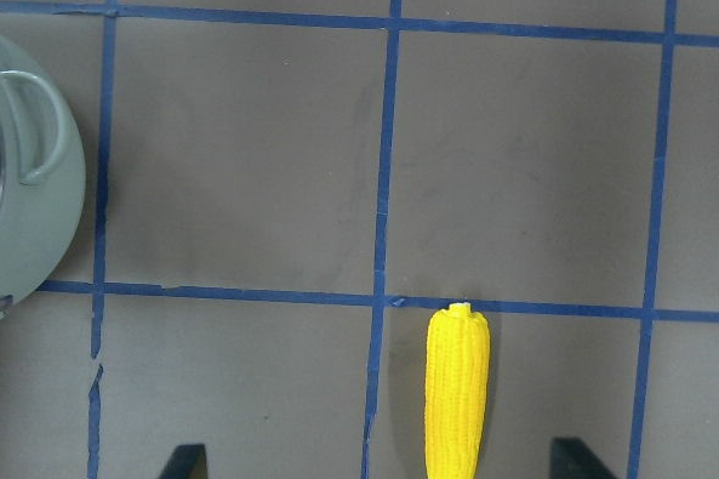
Looking down the gripper's axis, the fingertips are behind the corn at (x=458, y=334) by 0.286 m.
Laterally, the corn at (x=458, y=334) lies away from the gripper tips by 0.085 m right.
